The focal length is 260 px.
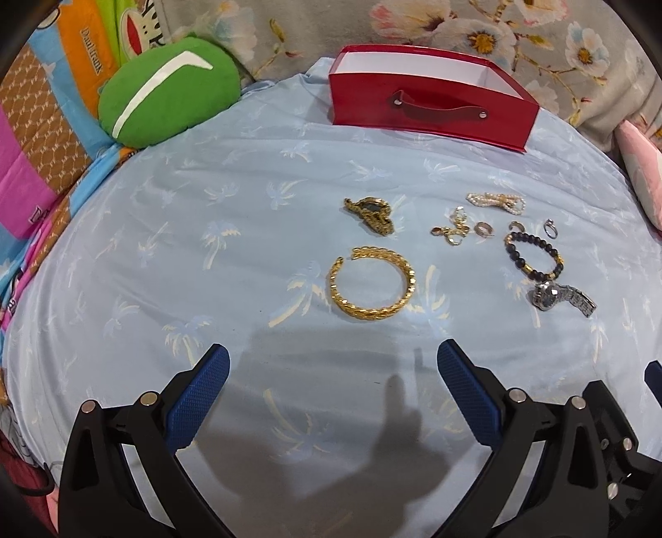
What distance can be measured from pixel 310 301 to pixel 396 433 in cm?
10.2

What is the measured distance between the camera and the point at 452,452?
103 millimetres

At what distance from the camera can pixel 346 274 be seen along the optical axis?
7.22 inches

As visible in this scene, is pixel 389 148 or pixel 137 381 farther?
pixel 389 148

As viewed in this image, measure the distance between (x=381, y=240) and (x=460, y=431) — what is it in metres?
0.151

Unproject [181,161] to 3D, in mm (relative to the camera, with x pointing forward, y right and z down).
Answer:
(330, -238, -170)

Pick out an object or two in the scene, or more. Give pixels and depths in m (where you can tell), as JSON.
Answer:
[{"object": "silver watch", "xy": [558, 296]}, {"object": "gold clip", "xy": [371, 215], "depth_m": 0.205}, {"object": "gold cuff bangle", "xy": [371, 287]}, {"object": "open red box", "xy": [430, 97], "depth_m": 0.276}, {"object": "green cushion", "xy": [165, 94], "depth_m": 0.364}]

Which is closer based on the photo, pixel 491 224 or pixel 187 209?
pixel 491 224

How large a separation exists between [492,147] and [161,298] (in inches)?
18.36

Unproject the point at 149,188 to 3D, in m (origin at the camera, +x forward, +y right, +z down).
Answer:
(0.292, -0.268, -0.118)

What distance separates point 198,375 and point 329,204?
187 millimetres

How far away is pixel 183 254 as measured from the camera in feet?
0.675

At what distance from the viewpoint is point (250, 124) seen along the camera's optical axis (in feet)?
1.259

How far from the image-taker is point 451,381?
0.302 ft

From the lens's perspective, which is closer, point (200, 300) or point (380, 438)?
point (380, 438)

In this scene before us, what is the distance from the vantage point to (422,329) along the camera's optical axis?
15.4 cm

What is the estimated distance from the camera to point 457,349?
97 millimetres

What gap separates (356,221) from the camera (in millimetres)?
216
